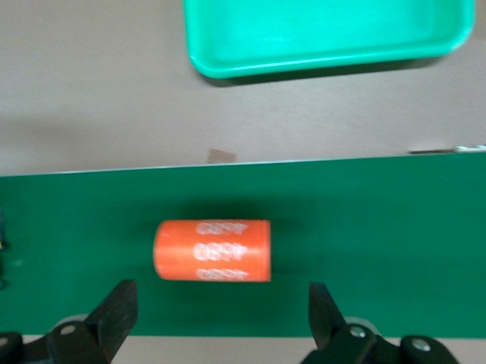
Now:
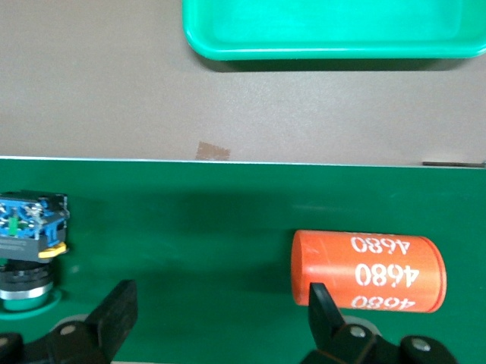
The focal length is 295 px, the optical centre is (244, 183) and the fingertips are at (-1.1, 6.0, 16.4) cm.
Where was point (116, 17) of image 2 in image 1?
[132, 49]
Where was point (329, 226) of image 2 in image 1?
[323, 215]
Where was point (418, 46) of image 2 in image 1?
[392, 50]
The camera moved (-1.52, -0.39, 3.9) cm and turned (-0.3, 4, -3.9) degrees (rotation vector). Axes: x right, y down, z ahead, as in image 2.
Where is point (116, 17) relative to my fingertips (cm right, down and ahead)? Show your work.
In image 1: (132, 49)
Lens distortion: small
Without the rotation = (132, 49) rotated by (0.3, -4, 3.9) degrees = (117, 35)
Shift in y = 35 - 17 = 18 px
Pixels from centre = 35 - 183 = -148 px
Depth = (focal length * move down - pixels from centre * move ahead) / shift = (295 * (-0.39) - (-148) * 3.9) / 18 = (-115.05 - (-577.2)) / 18 = 462.15 / 18 = 25.7 cm
Right of the camera: about -11.3 cm
Down from the camera: about -14.7 cm
From the fingertips = (right, down, depth) - fingertips = (-11.3, -14.7, 25.7) - (-1.1, 6.0, 16.4) = (-10.2, -20.7, 9.3) cm
Would the fingertips close on that exact spot? no
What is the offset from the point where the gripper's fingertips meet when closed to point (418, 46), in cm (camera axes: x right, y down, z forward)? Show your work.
In image 1: (392, 50)
Lens distortion: small
Without the rotation = (392, 50) rotated by (0.3, -4, 3.9) degrees = (376, 62)
Shift in x = 376 - 418 = -42 px
Pixels from centre = 376 - 244 = 132 px
Depth = (focal length * move right - pixels from centre * move ahead) / shift = (295 * (-1.52) - 132 * 3.9) / (-42) = (-448.4 - 514.8) / (-42) = -963.2 / (-42) = 22.9 cm
Right of the camera: about 13.6 cm
Down from the camera: about -10.8 cm
From the fingertips = (right, down, depth) - fingertips = (13.6, -10.8, 22.9) - (-1.1, 6.0, 16.4) = (14.7, -16.8, 6.5) cm
Would the fingertips close on that exact spot? no
